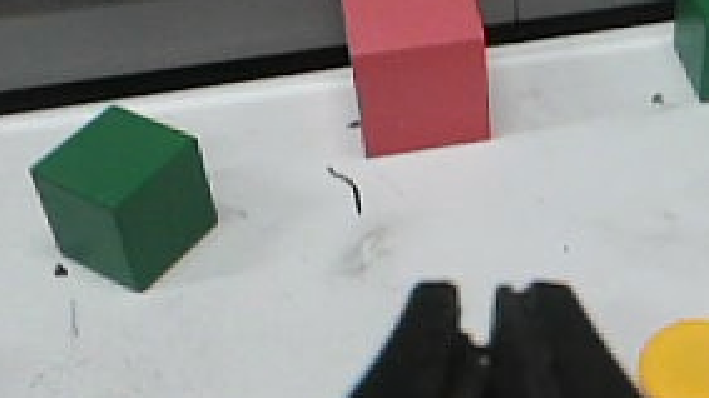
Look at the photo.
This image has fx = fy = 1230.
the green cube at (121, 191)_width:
74 millimetres
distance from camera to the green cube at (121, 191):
480 millimetres
